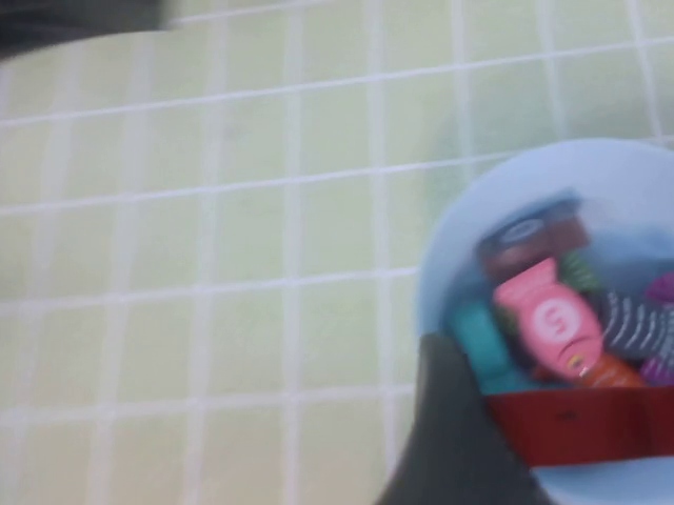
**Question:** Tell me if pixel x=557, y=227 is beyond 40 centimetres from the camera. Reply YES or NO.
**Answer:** NO

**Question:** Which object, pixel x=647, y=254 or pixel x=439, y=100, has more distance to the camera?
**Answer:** Pixel x=439, y=100

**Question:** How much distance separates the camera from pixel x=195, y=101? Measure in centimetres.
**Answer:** 31.7 centimetres

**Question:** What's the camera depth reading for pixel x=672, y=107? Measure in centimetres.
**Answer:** 27.4 centimetres

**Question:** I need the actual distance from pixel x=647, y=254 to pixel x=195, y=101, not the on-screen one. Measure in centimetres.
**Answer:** 21.5 centimetres

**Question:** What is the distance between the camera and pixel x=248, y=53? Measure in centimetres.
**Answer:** 32.3 centimetres

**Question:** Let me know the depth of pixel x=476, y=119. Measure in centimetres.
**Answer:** 28.8 centimetres

